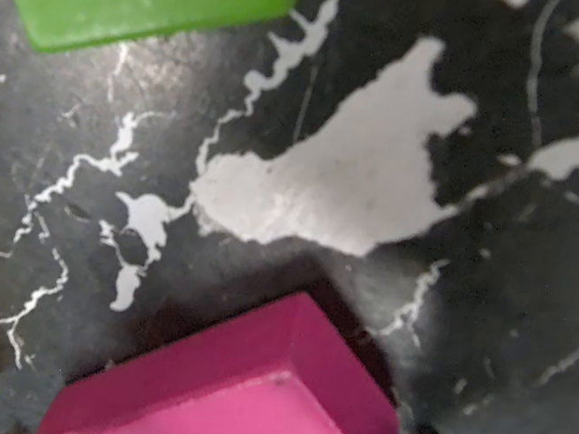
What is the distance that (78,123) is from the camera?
86 mm

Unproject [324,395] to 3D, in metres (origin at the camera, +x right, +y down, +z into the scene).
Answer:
(0.004, 0.023, 0.092)

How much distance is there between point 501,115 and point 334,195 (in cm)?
2.4

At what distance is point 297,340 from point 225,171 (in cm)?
2.5

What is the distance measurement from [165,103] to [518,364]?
64 millimetres

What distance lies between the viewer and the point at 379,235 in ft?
0.289

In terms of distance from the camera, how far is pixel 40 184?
0.094 metres

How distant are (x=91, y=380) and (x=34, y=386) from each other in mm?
19

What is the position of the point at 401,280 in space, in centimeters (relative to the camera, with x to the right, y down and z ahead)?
(1.6, 0.8, 9.2)

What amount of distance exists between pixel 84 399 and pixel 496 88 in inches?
3.42

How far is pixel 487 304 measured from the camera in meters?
0.092

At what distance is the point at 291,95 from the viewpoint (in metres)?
0.077

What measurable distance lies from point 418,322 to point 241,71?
0.045 metres

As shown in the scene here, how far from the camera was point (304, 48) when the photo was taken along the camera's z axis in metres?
0.073

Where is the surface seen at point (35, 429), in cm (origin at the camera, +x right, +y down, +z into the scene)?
(-5.7, 4.3, 13.4)

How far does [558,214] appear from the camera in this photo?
0.081m

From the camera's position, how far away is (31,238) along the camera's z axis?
101 millimetres

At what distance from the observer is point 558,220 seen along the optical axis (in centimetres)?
8.2
